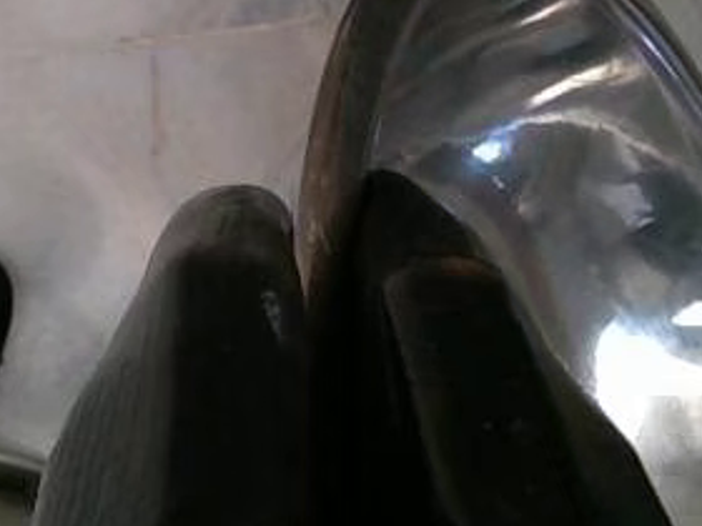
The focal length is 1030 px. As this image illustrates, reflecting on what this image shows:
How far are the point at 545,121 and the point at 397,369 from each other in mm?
121

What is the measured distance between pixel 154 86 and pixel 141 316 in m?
0.596

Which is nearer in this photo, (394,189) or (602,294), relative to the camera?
(394,189)

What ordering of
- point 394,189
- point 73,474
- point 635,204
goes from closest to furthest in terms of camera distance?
point 73,474, point 394,189, point 635,204

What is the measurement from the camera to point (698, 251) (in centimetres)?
21.1

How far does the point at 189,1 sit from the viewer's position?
2.133ft

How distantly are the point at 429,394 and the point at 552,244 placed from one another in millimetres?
129

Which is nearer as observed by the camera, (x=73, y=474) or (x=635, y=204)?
(x=73, y=474)

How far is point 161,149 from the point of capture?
0.652 meters

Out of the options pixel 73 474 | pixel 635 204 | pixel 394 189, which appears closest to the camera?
pixel 73 474

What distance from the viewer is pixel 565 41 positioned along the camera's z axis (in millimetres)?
175

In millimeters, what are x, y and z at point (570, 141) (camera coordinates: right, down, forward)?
(39, -22, 189)

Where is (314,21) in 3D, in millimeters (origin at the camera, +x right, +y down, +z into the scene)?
(-25, -165, 685)

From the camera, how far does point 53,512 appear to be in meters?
0.065

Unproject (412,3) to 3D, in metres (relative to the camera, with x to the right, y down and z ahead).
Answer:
(0.007, -0.029, 0.112)

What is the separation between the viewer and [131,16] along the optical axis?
63.6 cm

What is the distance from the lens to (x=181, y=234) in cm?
8.3

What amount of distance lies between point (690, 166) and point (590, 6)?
0.046 metres

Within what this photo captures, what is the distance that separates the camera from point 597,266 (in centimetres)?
20.1

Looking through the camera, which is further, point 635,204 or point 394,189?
point 635,204

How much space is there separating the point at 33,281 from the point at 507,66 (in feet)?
1.684

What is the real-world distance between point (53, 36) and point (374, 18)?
0.560 meters

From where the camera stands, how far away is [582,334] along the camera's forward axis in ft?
0.659
